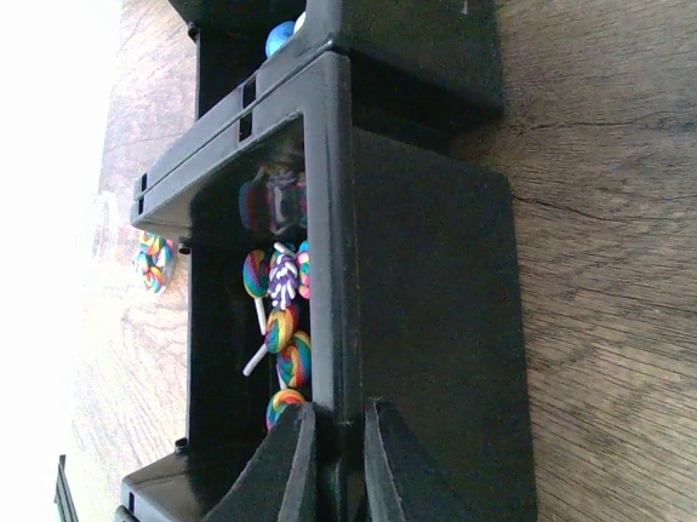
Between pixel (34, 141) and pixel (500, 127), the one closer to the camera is pixel (500, 127).
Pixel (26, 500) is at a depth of 70.1 centimeters.
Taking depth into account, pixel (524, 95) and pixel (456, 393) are 9.5 centimeters apart.
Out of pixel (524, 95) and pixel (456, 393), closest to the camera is pixel (456, 393).
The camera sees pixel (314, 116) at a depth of 9.8 centimeters.
